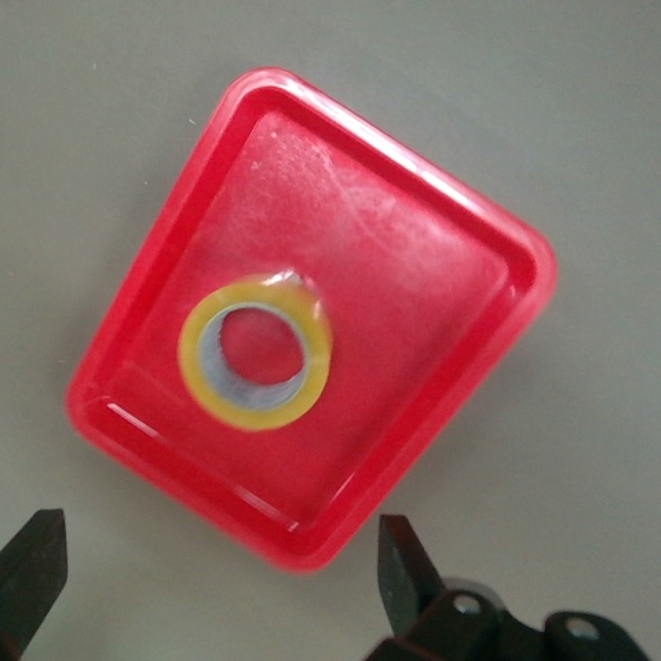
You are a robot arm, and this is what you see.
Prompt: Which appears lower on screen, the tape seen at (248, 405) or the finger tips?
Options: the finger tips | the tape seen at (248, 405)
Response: the finger tips

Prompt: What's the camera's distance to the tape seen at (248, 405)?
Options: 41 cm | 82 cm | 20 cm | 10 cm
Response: 41 cm

